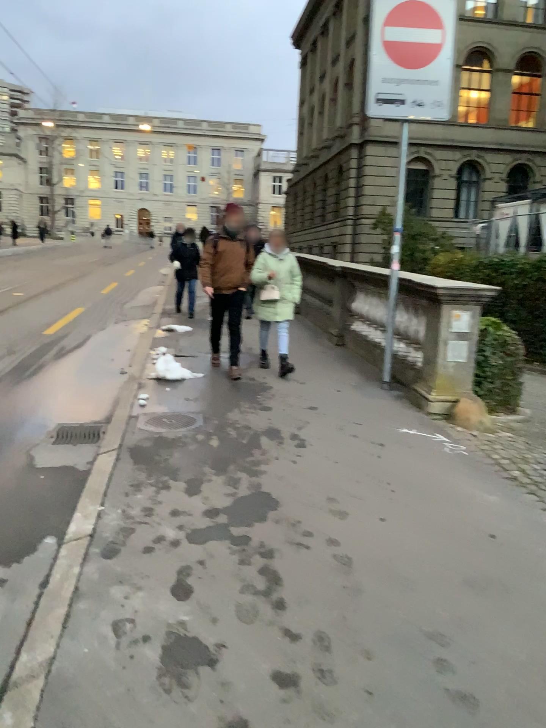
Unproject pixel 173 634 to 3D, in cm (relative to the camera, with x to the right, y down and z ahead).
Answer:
(-36, 102, 222)

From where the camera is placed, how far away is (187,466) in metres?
3.76

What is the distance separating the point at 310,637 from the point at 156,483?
5.06ft

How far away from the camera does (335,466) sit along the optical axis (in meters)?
3.82

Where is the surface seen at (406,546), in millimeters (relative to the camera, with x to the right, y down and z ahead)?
(643, 906, 2887)

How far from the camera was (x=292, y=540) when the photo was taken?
2.91 metres

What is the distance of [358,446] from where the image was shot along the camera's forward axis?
418 cm

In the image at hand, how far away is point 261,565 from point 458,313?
308 cm

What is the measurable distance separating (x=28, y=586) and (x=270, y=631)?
1099 millimetres

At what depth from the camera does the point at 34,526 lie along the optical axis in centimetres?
315

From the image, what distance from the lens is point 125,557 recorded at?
2732 millimetres

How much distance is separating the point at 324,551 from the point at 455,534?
699mm

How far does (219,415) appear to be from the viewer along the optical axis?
186 inches

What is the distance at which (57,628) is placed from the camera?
2262 mm

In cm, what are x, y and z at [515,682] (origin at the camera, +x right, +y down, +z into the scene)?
(81, 109, 202)

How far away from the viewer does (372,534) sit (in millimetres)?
2982

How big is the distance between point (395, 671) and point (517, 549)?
3.74 ft
